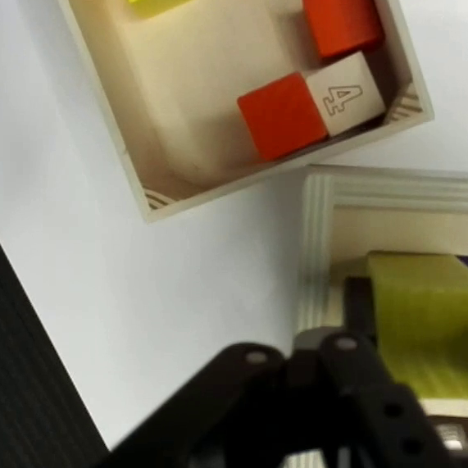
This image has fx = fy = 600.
(1) The yellow-green block @ (433, 301) and the plain cube @ (277, 106): which is further from the camera?
Solution: plain cube
(2) Is the plain cube @ (277, 106)'s width under 12 mm? Answer yes or no.
Solution: no
(3) How much is the distance from the yellow-green block @ (433, 301) to the plain cube @ (277, 106)? Measure in millimeters.
Solution: 125
(4) Depth to the numbered wood block @ (343, 88), please. Measure in millimeters.
Solution: 273
(5) What is the depth value of the wooden box @ (175, 61)? Measure in millimeters.
Solution: 304
(6) The wooden box @ (175, 61) is how far from the numbered wood block @ (343, 88)? Measure in millimeters.
Solution: 91
